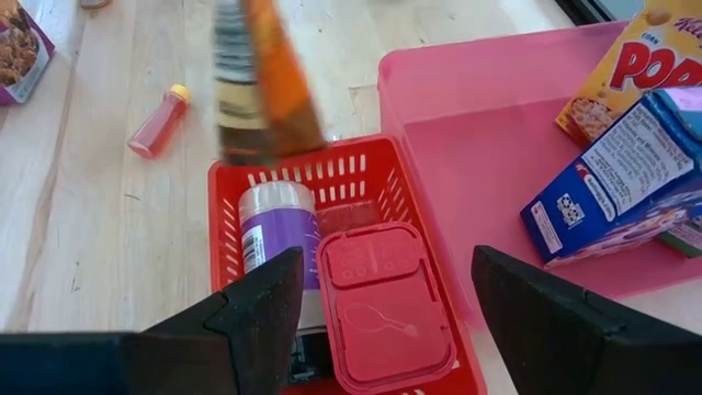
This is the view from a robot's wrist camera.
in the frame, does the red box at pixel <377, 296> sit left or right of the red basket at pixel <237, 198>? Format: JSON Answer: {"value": "right"}
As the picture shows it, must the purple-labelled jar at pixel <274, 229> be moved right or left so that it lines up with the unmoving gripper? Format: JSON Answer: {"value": "right"}
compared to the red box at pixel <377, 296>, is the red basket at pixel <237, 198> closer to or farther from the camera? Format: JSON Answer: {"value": "farther"}
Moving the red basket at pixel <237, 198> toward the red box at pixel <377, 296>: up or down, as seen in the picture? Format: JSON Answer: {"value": "down"}
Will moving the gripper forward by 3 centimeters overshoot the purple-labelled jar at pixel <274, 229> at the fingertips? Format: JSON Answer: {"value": false}
